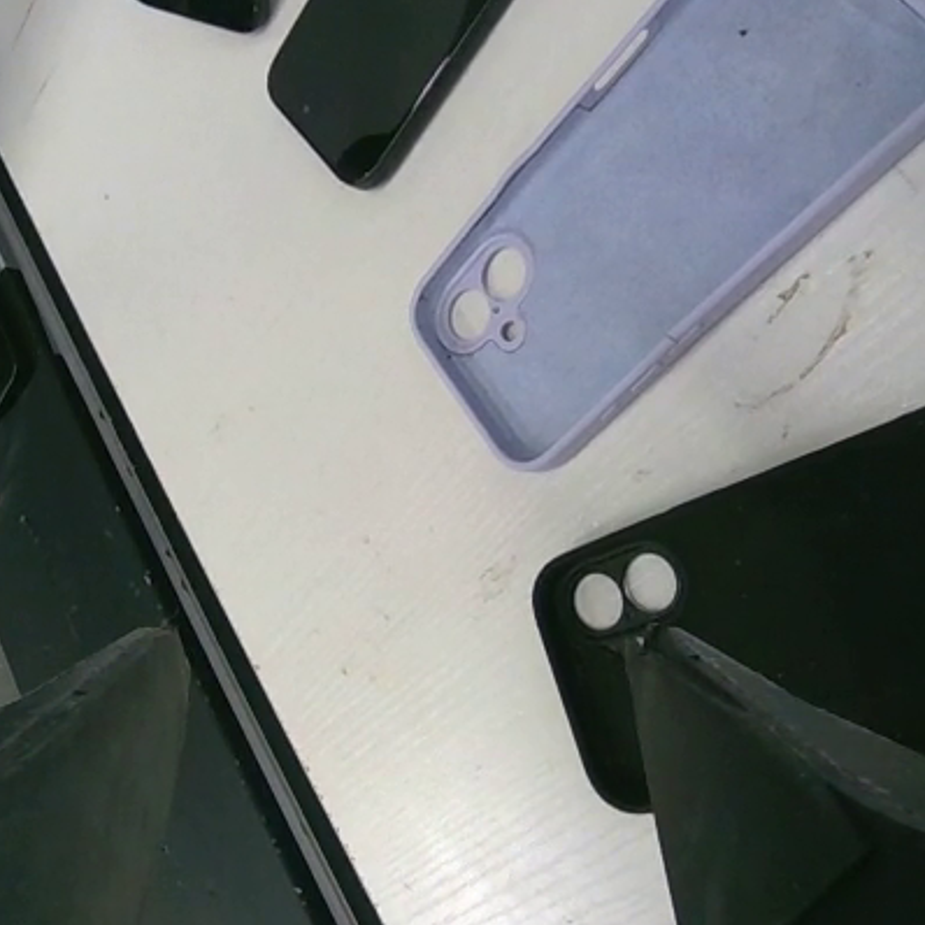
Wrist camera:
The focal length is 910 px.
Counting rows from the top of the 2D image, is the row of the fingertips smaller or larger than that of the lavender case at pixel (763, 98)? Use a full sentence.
The row number is larger for the fingertips.
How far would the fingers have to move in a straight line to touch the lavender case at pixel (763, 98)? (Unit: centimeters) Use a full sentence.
From the end effector fingertips to the lavender case at pixel (763, 98) it is 17.6 centimeters.
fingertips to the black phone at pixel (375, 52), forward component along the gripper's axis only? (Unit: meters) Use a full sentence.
The axial distance from the jaws to the black phone at pixel (375, 52) is 0.235 meters.
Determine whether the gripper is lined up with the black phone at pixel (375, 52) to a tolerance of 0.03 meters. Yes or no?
yes
